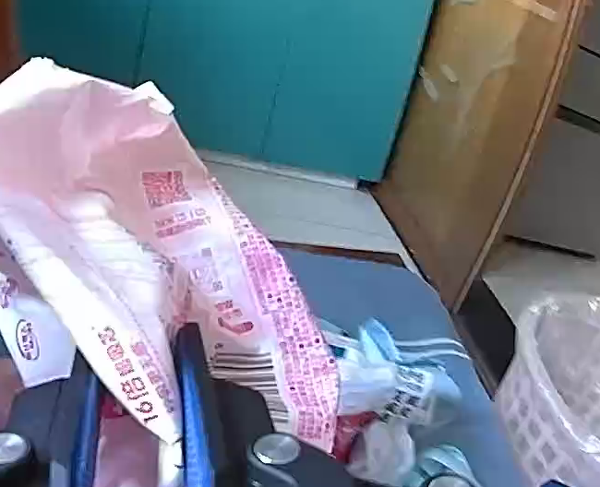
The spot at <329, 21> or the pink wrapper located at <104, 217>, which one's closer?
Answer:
That's the pink wrapper located at <104, 217>.
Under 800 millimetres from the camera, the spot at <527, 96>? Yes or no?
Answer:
no
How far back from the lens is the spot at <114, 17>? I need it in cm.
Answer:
It's 142.2 centimetres away.
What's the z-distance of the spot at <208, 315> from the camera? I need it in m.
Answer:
Estimated at 0.118 metres.
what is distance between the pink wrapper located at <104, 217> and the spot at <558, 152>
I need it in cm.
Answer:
Just about 192.3 centimetres.
